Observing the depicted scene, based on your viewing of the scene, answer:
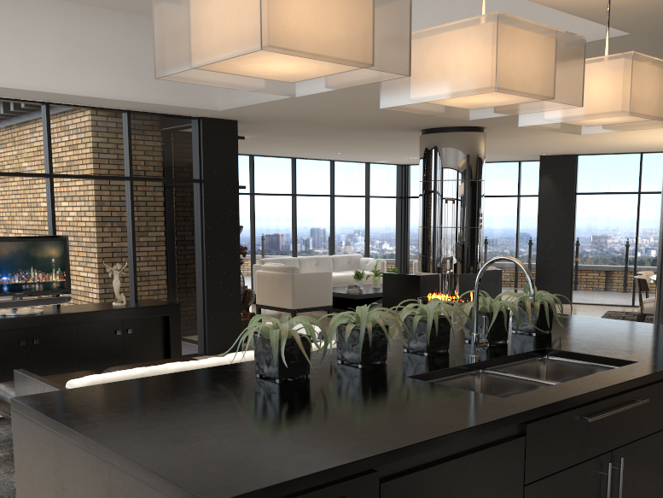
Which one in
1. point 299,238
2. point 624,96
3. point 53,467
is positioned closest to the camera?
point 53,467

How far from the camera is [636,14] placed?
429cm

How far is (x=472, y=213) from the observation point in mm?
9623

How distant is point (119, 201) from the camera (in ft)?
26.8

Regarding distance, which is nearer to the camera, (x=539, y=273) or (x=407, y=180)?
(x=539, y=273)

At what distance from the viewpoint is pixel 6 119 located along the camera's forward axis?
7399mm

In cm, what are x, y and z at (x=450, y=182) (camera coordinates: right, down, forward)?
(150, -83, 965)

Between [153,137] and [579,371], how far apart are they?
20.8 ft

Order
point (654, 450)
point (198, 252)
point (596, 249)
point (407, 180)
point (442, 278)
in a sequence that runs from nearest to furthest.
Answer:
point (654, 450) < point (198, 252) < point (442, 278) < point (596, 249) < point (407, 180)

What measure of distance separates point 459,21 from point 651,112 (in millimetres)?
1119

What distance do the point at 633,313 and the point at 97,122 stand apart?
897cm

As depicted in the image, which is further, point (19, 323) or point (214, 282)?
point (214, 282)

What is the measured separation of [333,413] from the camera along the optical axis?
2.14m

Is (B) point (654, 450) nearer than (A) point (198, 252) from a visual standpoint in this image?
Yes

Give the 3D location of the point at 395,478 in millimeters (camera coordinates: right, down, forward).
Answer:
(159, 567, 1818)

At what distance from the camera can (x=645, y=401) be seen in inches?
103

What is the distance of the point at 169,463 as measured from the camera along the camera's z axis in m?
1.71

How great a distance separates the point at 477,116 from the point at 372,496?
6.48 feet

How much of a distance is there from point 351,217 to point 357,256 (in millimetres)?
879

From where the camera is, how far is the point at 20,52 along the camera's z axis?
6.85 metres

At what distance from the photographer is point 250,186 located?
14095 millimetres

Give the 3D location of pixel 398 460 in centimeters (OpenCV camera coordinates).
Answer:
(17, 53, 184)

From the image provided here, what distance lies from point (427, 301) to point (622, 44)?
208 inches
